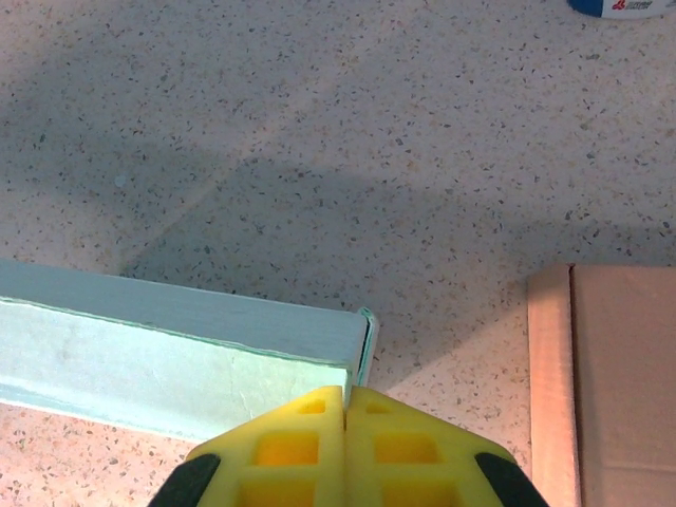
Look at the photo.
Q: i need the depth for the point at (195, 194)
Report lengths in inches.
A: The depth is 9.4 inches.
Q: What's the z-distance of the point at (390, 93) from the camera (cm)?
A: It's about 24.0 centimetres away.
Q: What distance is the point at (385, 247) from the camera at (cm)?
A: Approximately 22.2 centimetres.
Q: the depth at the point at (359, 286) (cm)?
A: Estimated at 21.9 centimetres.
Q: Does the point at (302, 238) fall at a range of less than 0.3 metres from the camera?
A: yes
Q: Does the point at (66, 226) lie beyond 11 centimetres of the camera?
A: yes
